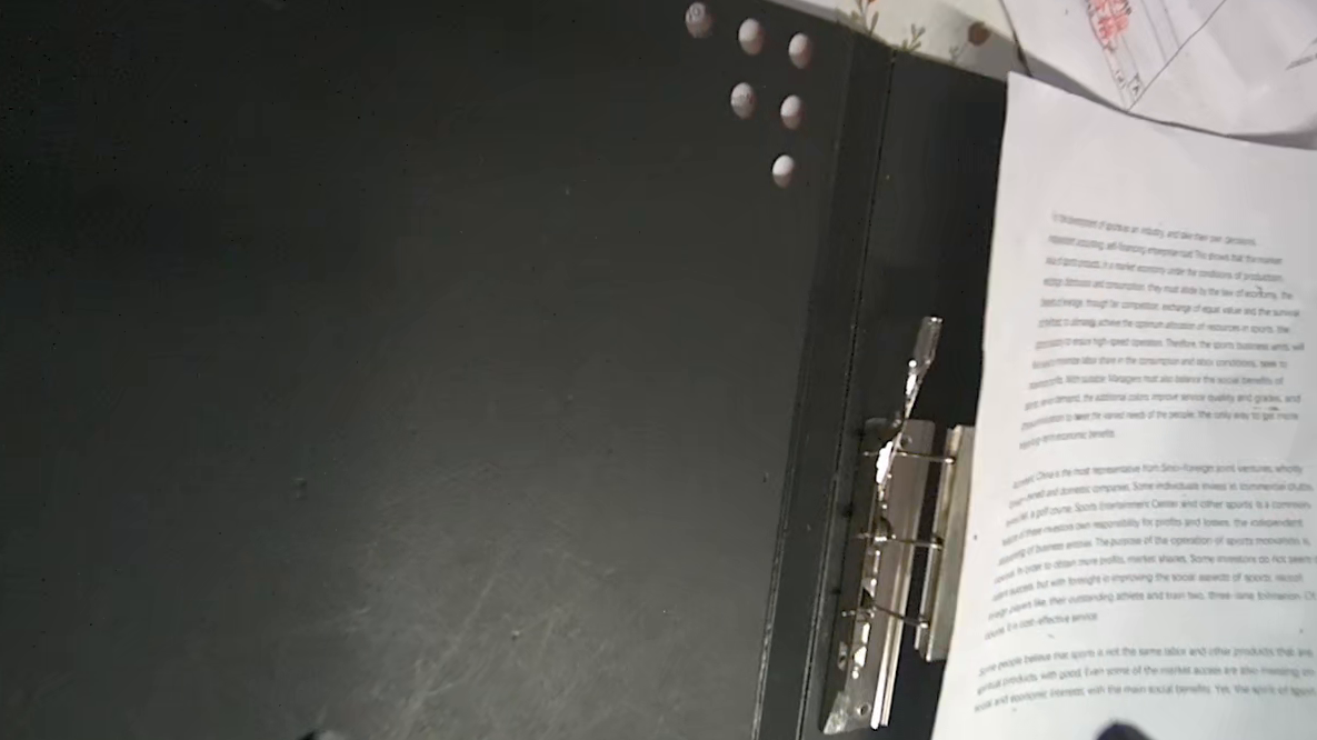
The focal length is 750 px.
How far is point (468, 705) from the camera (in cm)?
18.8
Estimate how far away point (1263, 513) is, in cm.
33.6
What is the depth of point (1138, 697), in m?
0.312
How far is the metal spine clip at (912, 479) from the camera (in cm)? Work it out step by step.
Physical size: about 13.0 cm
Edges: (879, 726), (935, 318)
Apparent size = sqrt((935 - 879)^2 + (726 - 318)^2) = 412 px
Depth = focal length * physical size / apparent size = 750 * 13.0 / 412 = 23.7 cm
